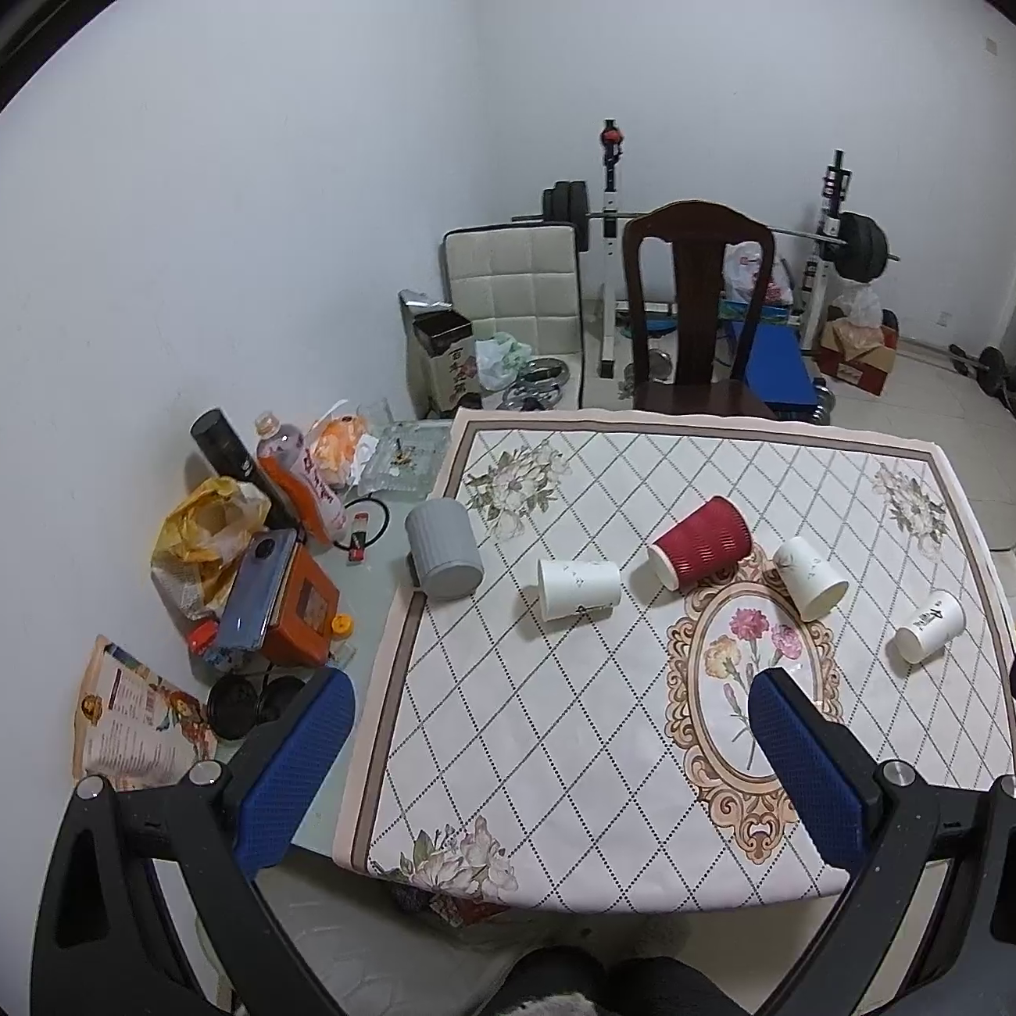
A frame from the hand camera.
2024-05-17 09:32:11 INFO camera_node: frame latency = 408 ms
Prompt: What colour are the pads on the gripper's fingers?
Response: Blue.

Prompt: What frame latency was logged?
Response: The logged frame latency was 408 ms.

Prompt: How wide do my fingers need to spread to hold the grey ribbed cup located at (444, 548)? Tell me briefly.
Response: Probably around 0.08 metres.

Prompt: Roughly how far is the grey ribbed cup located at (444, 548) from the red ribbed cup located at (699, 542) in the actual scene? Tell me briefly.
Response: Straight line: 0.30 metres.

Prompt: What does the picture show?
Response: A gripper reaches toward a table with a patterned cloth and several cups lying on it, with a chair and a barbell rack behind.

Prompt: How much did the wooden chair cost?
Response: Can't tell from a photo.

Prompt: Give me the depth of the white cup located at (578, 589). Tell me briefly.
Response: Approximately 0.52 metres.

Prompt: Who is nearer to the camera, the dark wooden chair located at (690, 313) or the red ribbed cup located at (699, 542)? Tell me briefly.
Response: That's the red ribbed cup.

